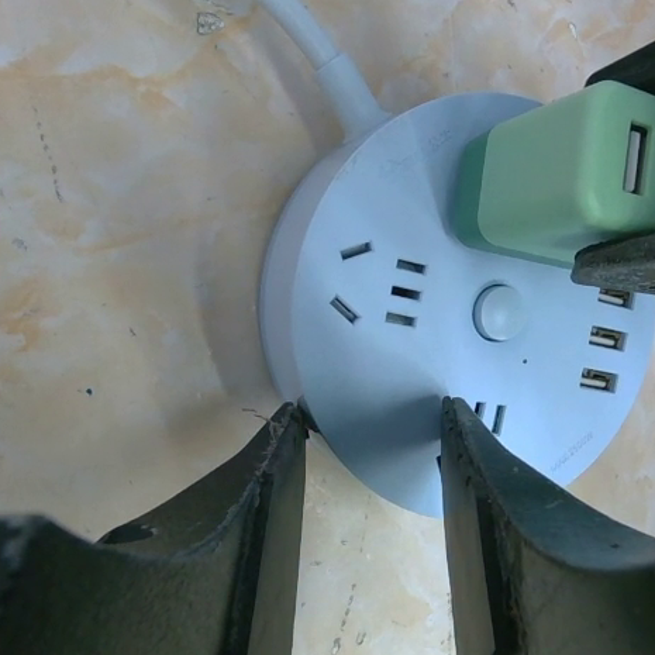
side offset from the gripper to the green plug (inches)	right: 1.6
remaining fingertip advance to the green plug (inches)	0.3
